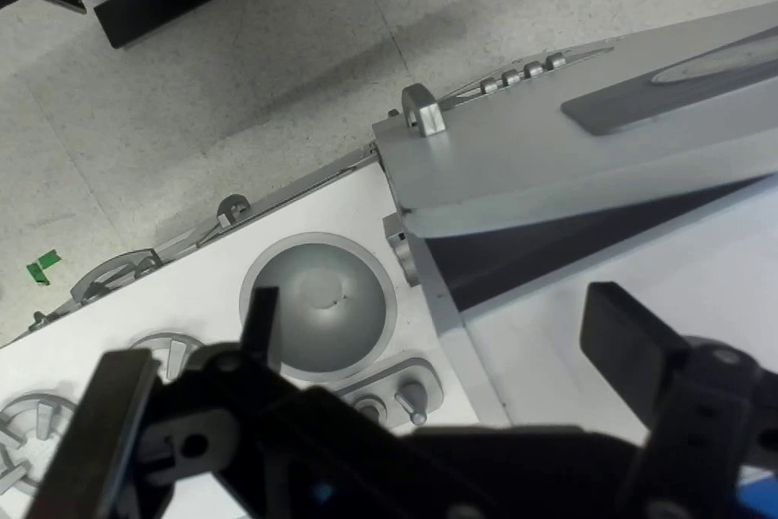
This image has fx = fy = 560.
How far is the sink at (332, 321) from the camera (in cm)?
62.9
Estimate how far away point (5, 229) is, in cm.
107.6
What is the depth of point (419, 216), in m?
0.168
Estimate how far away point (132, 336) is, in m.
0.626
